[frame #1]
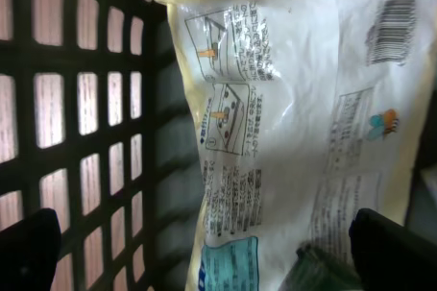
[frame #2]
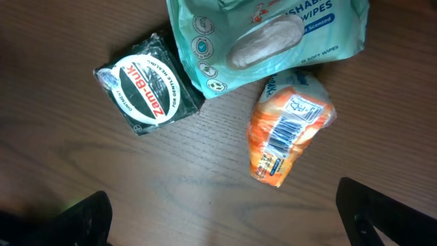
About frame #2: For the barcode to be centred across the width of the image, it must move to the left.
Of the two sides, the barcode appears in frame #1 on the right.
